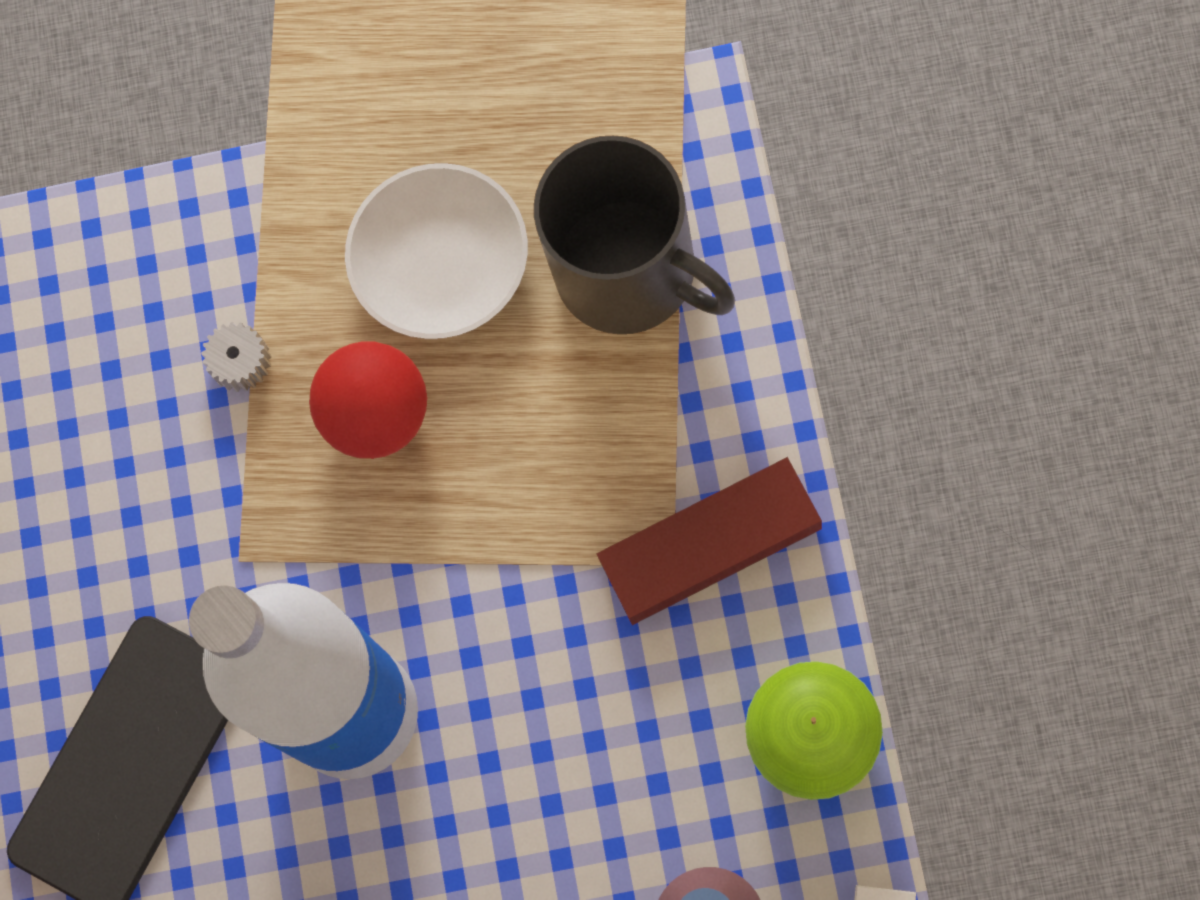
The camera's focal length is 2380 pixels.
Does the block at column 710, row 540 lie farther from the camera than the bottle at column 304, row 678? (yes/no)
Answer:
yes
What's the depth of the gear at column 240, row 348 in this frame? Reply in plain English.
Answer:
The distance between the camera and the gear at column 240, row 348 comes out to 1.38 m.
How far from the camera would you say point column 365, row 256 is? Reply in plain English.
Answer:
In this image, the depth of point column 365, row 256 is roughly 1.39 m.
I'd like to know which is nearer the camera: point column 841, row 515 or point column 1159, row 458. Reply in plain English.
Answer:
Comparing how far point column 841, row 515 and point column 1159, row 458 are from the camera, the nearer is point column 841, row 515.
How far is the phone at column 122, row 768 from where the picture was taken? Reply in plain English.
Answer:
The camera sees the phone at column 122, row 768 at a depth of 1.34 m.
Estimate the camera's range to point column 899, row 10. Reply in plain English.
Answer:
The depth of point column 899, row 10 is 2.37 m.
distance camera point column 191, row 755
Reply in plain English.
Answer:
The distance between the camera and point column 191, row 755 comes out to 1.34 m.
